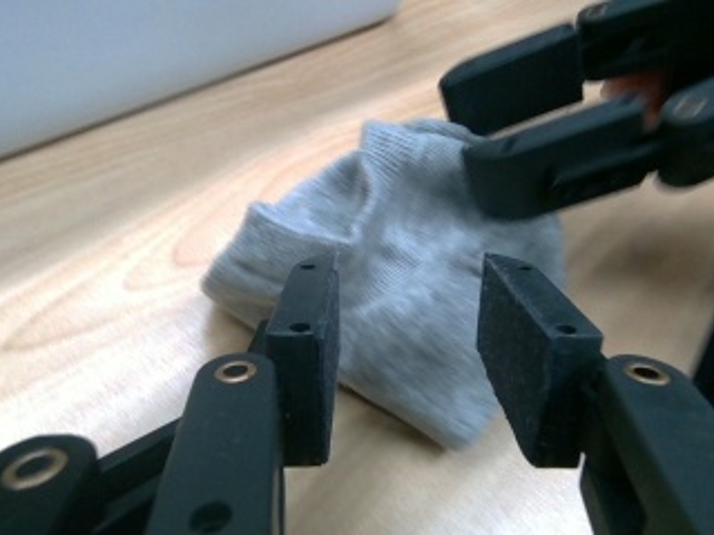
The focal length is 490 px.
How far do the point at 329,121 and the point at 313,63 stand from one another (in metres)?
0.046

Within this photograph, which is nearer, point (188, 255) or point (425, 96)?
point (188, 255)

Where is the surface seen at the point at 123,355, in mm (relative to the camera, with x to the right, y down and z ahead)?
(-59, 22, 124)

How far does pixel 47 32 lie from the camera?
0.137 meters

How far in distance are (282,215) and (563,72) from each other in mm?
89

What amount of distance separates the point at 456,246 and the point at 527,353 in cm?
4.7

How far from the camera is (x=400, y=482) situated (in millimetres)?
119

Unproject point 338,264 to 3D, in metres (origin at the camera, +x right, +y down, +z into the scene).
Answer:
(-0.004, -0.001, 0.103)

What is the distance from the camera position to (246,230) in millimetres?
105

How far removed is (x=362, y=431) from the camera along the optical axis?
0.125 metres

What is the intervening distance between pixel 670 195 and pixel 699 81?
117 millimetres

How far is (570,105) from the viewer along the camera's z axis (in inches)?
5.51

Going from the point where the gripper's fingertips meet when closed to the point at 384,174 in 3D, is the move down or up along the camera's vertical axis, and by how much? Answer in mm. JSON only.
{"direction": "up", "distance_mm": 29}

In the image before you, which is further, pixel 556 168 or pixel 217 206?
pixel 217 206

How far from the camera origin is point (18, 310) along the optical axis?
12.5 cm

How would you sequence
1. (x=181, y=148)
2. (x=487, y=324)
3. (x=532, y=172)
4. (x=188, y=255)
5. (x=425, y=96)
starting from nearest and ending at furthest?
1. (x=487, y=324)
2. (x=532, y=172)
3. (x=188, y=255)
4. (x=181, y=148)
5. (x=425, y=96)

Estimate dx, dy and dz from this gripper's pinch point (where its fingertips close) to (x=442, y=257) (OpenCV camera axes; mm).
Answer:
(9, -10, 3)

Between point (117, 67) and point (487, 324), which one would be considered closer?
point (487, 324)

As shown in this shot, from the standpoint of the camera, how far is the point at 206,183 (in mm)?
167

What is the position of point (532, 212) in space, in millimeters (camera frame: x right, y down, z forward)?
(43, -14, 119)

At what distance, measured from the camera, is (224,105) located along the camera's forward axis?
19.6 centimetres

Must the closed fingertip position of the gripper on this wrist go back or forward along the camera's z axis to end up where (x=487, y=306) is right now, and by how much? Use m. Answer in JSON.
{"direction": "back", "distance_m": 0.022}

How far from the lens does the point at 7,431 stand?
0.107 metres

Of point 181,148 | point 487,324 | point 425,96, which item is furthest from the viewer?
point 425,96

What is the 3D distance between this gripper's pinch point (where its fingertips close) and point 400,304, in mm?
9

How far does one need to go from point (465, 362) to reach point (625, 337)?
0.296ft

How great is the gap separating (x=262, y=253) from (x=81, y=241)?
7.0 cm
